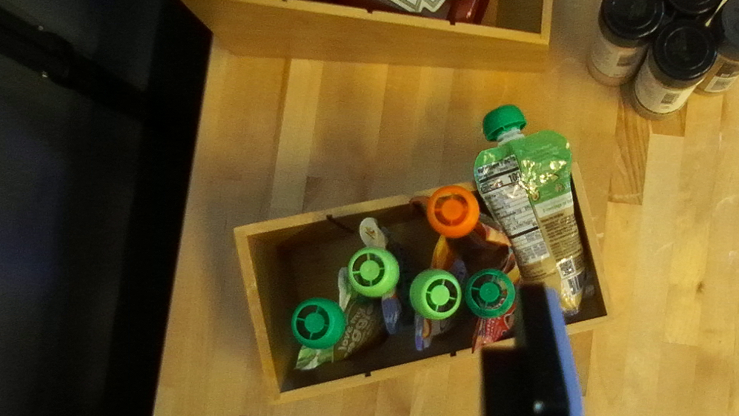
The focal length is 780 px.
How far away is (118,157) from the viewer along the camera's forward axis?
89.2 cm

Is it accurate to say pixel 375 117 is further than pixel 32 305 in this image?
No

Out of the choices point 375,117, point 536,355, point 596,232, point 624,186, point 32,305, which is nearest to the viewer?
point 536,355

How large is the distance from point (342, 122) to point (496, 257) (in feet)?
0.588

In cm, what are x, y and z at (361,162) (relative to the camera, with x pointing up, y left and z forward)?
(3.7, 0.5, 66.8)

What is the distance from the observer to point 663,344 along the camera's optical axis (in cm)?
60.0

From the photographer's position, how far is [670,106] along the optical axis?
595mm

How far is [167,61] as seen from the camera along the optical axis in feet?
3.196

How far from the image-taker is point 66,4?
2.595 ft

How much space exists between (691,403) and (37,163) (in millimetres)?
623

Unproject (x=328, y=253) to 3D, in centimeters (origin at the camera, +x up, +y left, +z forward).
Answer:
(-3.9, 3.3, 65.8)

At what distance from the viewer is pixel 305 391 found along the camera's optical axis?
0.576 meters

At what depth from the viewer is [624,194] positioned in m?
0.626

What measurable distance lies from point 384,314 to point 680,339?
0.240 meters

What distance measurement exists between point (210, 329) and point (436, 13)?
1.043 ft

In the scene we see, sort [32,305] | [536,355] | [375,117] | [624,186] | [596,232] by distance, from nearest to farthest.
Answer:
[536,355], [596,232], [624,186], [375,117], [32,305]

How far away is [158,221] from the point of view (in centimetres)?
95.7

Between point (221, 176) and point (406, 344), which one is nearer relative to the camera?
point (406, 344)

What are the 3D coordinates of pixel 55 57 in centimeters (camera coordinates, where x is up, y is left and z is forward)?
(13.7, 28.6, 76.6)

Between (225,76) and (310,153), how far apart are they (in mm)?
102

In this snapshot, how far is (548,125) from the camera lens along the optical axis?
64.7cm

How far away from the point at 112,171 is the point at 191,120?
0.486 ft
